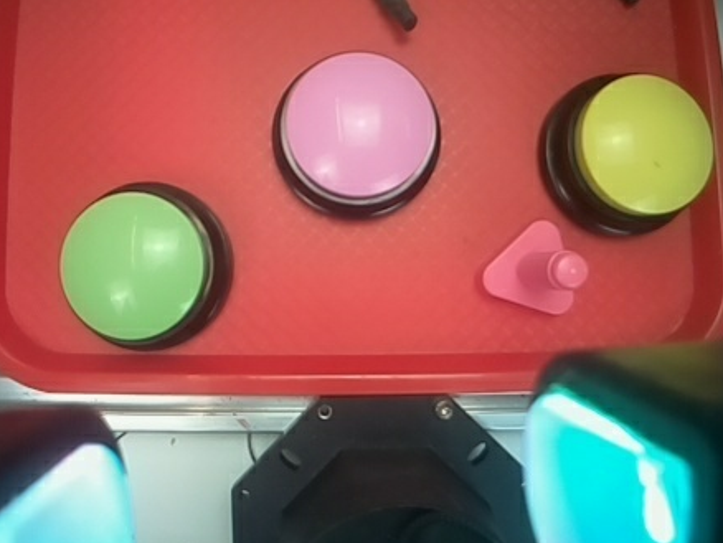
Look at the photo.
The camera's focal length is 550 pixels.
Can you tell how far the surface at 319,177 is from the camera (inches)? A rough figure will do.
10

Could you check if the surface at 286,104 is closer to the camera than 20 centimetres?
No

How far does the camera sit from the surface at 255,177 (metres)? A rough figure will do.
0.28

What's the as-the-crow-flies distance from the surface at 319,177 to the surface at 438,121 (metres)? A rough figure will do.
0.06

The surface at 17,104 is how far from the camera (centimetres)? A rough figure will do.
28

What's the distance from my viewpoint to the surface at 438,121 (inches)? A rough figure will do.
10

